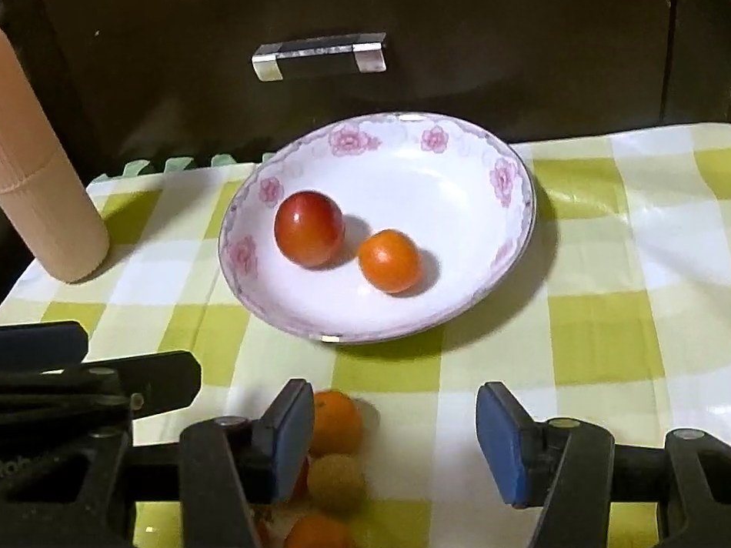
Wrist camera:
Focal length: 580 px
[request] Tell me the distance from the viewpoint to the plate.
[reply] Roughly 37.3 centimeters
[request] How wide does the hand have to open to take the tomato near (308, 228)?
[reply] Roughly 4.2 centimeters
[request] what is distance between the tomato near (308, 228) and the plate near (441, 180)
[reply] Roughly 10.0 centimeters
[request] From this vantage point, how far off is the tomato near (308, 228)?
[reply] Roughly 32.1 centimeters
